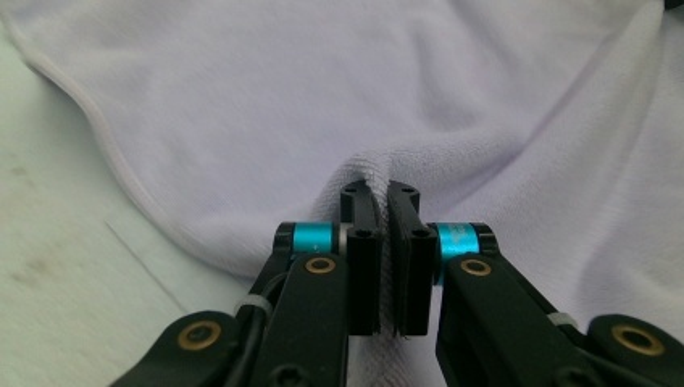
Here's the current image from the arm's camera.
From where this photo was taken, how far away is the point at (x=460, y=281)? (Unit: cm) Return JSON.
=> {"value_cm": 6.8}
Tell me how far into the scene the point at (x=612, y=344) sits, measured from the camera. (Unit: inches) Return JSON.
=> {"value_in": 2.1}
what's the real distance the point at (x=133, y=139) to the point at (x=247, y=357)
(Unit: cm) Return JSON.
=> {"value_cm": 15.6}
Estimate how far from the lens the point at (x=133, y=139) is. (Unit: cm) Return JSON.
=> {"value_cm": 17.2}
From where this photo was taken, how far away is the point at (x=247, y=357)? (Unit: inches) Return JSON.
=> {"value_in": 2.1}
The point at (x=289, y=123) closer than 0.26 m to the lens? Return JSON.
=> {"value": true}
